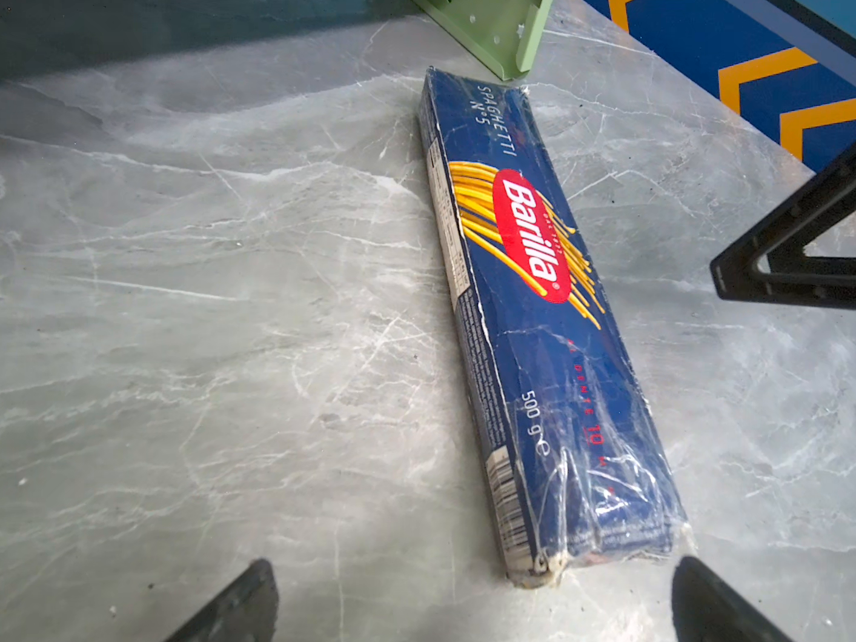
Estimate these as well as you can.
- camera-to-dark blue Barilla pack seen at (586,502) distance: 6 inches
